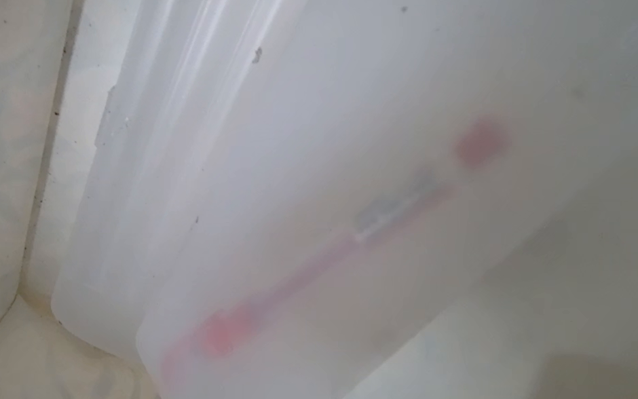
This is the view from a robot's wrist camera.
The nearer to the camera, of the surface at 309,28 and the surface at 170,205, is the surface at 309,28.
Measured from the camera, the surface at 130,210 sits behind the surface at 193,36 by 32 mm.
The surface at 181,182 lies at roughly 166 mm from the camera.
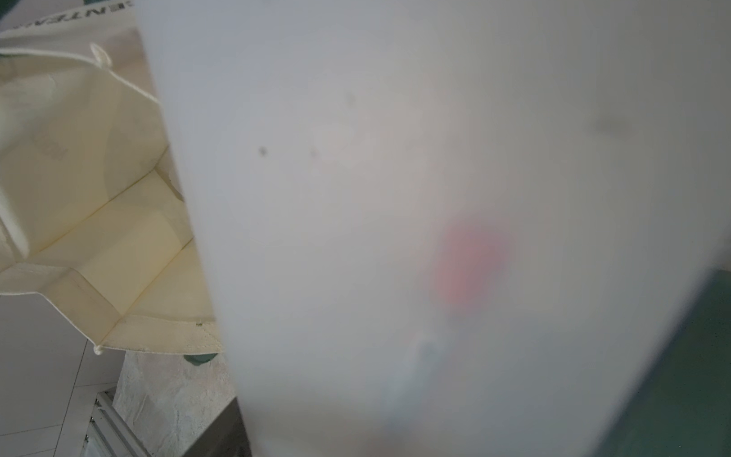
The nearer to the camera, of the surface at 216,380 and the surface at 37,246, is the surface at 37,246.
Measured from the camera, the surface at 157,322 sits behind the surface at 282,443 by 204 mm.
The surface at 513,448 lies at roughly 61 mm from the camera.
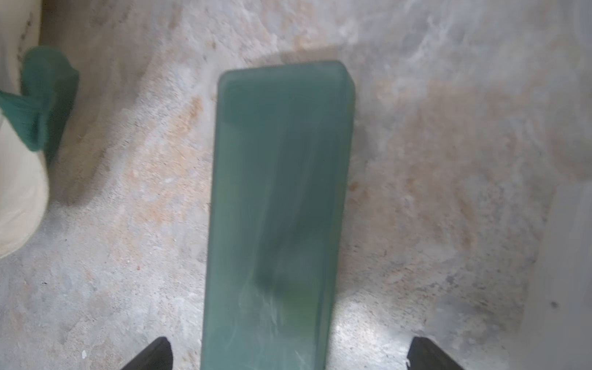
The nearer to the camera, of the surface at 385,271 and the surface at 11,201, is the surface at 385,271.
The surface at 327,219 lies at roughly 112 mm from the camera.
